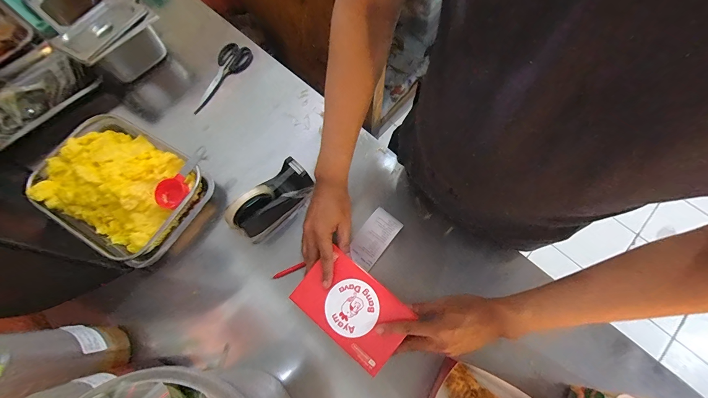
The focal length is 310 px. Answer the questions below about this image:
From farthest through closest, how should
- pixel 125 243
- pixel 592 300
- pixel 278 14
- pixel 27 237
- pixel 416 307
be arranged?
1. pixel 278 14
2. pixel 27 237
3. pixel 125 243
4. pixel 416 307
5. pixel 592 300

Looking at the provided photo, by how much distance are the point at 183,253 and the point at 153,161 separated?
0.186 m

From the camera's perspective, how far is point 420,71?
1.469m

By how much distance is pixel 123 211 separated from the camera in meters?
0.545

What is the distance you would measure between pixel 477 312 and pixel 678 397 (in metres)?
0.348

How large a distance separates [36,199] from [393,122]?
1296 millimetres

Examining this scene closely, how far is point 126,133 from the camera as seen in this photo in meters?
0.630

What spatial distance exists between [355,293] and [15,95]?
0.866 meters

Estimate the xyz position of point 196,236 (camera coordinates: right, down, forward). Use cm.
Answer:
(-31.7, 7.5, 61.8)

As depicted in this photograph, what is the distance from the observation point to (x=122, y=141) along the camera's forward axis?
0.625m

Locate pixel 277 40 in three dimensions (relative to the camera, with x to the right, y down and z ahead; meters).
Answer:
(-0.314, -0.653, 1.264)

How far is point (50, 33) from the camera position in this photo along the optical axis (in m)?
0.754

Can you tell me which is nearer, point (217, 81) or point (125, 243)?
point (125, 243)

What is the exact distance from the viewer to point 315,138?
653mm

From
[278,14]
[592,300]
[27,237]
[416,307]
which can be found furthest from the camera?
[278,14]

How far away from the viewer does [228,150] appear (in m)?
0.628

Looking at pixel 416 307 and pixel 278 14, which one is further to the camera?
pixel 278 14

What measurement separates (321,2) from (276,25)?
287 mm

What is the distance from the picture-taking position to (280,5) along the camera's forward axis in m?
1.219

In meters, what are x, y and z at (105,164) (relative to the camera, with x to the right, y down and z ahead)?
(-0.448, -0.062, 0.553)

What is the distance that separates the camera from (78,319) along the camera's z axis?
502 millimetres

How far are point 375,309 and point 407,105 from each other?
1.231 meters

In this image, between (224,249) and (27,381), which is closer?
(27,381)
